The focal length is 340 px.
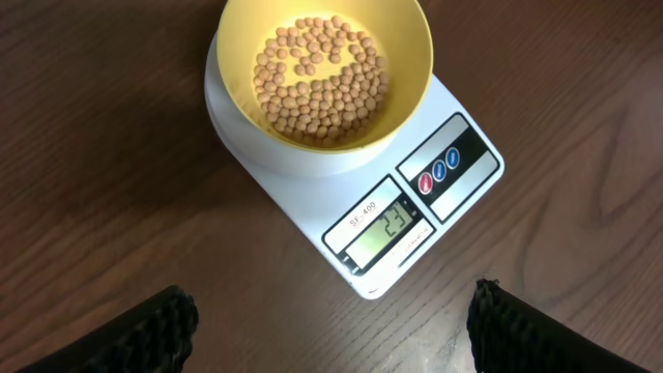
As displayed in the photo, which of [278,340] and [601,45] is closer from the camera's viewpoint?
[278,340]

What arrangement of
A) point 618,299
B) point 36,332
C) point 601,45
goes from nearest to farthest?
point 36,332
point 618,299
point 601,45

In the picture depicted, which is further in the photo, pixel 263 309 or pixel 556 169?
pixel 556 169

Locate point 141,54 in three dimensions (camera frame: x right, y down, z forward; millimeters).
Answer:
(-150, -103, 259)

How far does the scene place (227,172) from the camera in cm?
25.4

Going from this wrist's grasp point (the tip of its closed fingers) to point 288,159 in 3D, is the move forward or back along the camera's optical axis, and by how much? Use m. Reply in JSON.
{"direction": "forward", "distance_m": 0.112}

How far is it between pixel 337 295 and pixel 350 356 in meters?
0.045

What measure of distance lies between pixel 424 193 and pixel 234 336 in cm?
17.2

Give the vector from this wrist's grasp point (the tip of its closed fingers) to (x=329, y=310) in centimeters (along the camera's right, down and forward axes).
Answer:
(-0.2, 5.8, 15.4)

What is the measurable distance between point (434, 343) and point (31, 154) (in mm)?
329

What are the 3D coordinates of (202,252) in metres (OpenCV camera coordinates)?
(-0.096, 0.048, 0.245)

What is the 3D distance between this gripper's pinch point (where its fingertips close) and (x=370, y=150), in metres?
0.148

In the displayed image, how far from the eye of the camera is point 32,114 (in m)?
0.245

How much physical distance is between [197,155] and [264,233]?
0.078 metres

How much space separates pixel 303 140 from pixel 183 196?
0.344ft

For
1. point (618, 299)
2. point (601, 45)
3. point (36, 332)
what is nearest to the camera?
point (36, 332)

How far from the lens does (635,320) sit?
0.271 meters

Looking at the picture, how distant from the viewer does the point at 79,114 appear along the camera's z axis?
24.9 cm

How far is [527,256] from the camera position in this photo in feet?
0.883

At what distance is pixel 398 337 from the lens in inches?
9.91

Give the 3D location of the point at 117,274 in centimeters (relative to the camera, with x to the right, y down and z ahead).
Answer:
(-15.4, 6.2, 23.8)

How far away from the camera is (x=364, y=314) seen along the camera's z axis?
0.824 feet

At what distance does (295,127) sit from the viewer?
21.5 centimetres

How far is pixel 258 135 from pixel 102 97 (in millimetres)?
144

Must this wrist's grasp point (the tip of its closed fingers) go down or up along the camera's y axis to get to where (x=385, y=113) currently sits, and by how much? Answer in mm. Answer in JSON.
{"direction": "up", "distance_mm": 81}

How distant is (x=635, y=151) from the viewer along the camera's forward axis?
0.952 feet

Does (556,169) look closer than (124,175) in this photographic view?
No
